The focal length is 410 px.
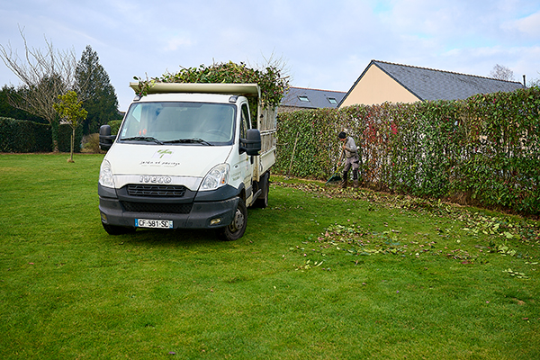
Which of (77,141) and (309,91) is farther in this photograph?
(309,91)

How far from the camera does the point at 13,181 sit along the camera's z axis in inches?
514

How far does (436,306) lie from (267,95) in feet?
21.5

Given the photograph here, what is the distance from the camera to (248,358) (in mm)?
3248

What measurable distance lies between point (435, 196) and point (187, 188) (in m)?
7.87

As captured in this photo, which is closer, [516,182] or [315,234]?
[315,234]

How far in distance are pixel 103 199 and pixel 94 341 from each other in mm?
3163

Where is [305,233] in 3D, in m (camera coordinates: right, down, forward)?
(0.66, 0.99, 7.62)

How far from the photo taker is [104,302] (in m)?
4.21

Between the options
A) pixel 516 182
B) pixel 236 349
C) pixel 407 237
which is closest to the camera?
pixel 236 349

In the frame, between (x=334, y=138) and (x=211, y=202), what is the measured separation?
33.6 feet

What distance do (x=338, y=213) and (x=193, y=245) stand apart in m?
4.29

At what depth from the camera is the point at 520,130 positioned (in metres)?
9.05

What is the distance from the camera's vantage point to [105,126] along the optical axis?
284 inches

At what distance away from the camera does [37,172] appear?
15953 mm

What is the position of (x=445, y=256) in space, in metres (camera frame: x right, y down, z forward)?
(2.68, 1.17, 6.26)

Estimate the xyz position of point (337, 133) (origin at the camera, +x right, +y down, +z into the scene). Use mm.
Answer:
(2533, -1751, 15500)

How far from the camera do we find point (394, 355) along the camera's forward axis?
3.34 m

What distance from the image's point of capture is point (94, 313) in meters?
3.95

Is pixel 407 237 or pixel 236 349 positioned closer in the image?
pixel 236 349

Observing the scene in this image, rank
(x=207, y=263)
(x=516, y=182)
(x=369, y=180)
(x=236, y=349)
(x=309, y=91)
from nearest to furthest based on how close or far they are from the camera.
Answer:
(x=236, y=349) < (x=207, y=263) < (x=516, y=182) < (x=369, y=180) < (x=309, y=91)

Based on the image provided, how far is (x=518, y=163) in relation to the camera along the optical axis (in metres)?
9.08

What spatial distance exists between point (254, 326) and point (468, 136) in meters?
8.69
